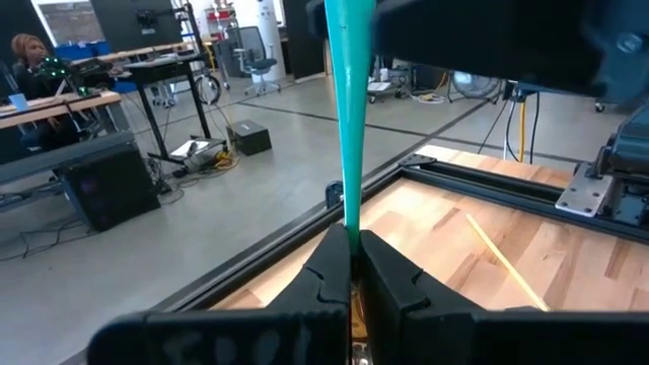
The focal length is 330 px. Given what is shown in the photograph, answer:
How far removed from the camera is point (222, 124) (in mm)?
3938

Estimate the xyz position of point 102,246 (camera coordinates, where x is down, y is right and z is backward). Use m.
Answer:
(0.417, -1.522, -2.207)

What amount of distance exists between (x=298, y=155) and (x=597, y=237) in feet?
9.229

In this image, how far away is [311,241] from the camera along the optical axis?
53.7 cm

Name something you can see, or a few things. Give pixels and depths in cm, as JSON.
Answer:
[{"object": "handle", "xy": [350, 152], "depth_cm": 9.4}]

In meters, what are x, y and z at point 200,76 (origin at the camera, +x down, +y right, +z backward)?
(-1.147, -1.338, -3.443)

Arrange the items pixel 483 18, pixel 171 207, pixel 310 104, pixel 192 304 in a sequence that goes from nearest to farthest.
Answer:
pixel 483 18
pixel 192 304
pixel 171 207
pixel 310 104

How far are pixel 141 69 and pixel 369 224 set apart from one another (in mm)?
3016

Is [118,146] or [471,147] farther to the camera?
[471,147]

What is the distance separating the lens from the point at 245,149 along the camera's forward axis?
128.18 inches

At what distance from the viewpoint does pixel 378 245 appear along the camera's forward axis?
0.090 metres

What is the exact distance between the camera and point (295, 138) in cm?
358.6

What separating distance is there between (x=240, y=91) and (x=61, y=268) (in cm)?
399.7

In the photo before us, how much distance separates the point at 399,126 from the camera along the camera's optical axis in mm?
3506

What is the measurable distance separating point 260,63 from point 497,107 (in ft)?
12.127

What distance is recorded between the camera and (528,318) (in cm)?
3.6

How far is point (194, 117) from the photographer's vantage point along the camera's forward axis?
4.073m

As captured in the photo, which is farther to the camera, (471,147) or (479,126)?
(479,126)
